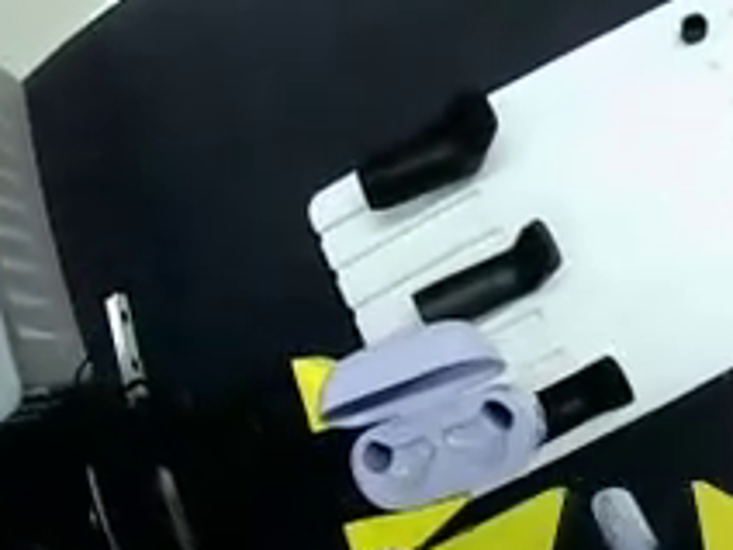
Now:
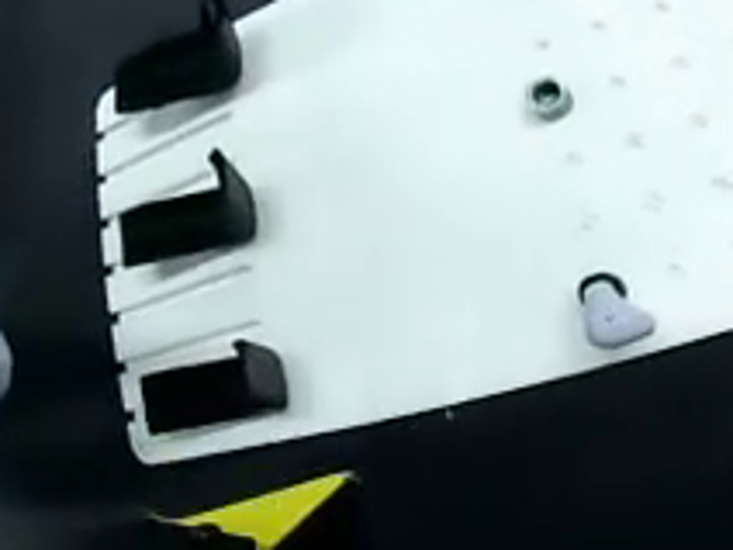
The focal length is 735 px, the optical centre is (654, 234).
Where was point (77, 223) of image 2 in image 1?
[307, 316]
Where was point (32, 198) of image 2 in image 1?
[236, 306]
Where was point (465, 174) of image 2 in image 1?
[711, 203]
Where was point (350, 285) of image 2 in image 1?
[641, 300]
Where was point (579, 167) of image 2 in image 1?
out of view
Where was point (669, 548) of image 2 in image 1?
out of view
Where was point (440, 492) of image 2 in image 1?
out of view
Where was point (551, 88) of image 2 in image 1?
out of view
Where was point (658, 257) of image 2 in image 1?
out of view
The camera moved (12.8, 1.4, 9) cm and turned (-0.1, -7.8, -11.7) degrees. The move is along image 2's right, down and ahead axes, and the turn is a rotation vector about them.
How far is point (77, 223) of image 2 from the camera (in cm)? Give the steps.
In image 1: (307, 316)
Lens distortion: too large to triangulate
Depth ≈ 24.4 cm
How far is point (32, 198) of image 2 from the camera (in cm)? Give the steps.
In image 1: (236, 306)
Lens distortion: too large to triangulate
Depth ≈ 25.2 cm
